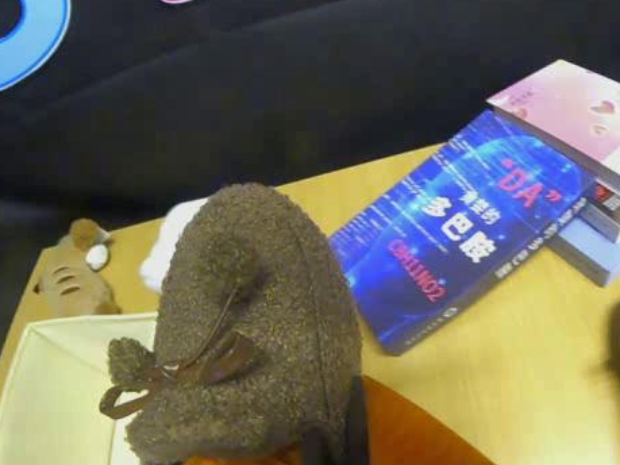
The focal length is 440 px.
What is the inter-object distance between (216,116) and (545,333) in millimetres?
565

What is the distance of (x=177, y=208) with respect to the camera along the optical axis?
496 mm

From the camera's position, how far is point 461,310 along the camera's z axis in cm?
40.5

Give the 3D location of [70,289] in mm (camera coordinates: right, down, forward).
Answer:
(-361, 104, 598)

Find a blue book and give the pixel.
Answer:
(458, 234)

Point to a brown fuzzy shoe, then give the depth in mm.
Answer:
[249, 321], 130 mm

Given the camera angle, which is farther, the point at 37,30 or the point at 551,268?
the point at 37,30

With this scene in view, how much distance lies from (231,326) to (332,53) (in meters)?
0.572

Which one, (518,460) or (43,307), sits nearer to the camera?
(518,460)

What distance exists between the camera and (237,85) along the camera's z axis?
0.620m

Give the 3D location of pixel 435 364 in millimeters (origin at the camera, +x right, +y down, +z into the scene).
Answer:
(119, 148, 399)

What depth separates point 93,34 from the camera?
0.525 m

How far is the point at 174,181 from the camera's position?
0.748m

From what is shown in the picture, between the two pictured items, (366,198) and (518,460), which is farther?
(366,198)

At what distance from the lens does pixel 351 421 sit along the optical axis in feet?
0.368

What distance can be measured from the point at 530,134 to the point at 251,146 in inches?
17.23

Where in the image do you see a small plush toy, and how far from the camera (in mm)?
(74,265), 637 mm

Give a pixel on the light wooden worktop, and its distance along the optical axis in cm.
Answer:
(530, 376), 35.4 cm

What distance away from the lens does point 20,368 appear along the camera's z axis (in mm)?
376

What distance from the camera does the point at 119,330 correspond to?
38.9cm

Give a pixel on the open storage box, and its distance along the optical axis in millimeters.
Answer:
(43, 429), 369 millimeters

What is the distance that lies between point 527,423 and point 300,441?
319mm
